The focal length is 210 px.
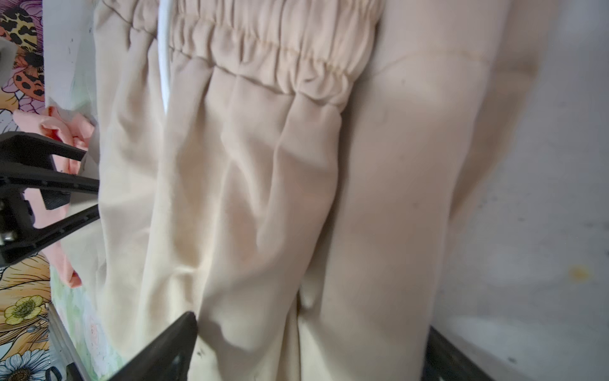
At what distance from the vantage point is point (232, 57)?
81 millimetres

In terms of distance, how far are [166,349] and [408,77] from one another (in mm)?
114

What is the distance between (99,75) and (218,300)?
0.15 m

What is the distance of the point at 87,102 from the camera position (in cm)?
30.0

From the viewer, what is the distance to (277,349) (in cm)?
9.5

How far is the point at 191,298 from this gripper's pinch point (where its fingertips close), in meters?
0.06

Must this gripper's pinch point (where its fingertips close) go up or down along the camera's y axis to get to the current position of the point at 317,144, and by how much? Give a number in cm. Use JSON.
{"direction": "up", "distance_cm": 6.9}

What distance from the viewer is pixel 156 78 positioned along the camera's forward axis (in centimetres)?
10.9

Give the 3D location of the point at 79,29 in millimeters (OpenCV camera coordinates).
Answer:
(-308, -227, 300)

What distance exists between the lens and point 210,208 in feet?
0.34

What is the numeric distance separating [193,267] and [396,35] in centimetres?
12.8

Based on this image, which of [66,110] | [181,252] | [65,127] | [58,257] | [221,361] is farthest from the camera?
[66,110]

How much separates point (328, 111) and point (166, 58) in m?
0.08

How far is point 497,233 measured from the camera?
79 mm

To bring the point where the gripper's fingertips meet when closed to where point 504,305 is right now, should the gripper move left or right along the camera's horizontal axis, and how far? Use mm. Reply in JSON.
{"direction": "right", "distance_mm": 77}

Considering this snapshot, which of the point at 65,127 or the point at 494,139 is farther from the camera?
the point at 65,127

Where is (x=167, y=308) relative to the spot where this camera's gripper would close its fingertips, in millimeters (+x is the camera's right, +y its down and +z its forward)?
(-76, 8, 31)

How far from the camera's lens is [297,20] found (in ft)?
0.23

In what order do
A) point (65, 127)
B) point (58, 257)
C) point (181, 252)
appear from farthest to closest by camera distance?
point (58, 257) → point (65, 127) → point (181, 252)

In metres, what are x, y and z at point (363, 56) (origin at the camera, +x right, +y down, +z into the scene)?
(0.022, -0.045, 0.071)

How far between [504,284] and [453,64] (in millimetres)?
75

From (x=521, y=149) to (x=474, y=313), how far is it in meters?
0.06

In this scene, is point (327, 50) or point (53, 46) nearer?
point (327, 50)

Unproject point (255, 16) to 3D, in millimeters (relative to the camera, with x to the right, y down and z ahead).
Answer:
(-15, -62, 76)

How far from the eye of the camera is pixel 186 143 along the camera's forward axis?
0.09 metres

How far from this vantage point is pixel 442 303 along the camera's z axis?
89mm
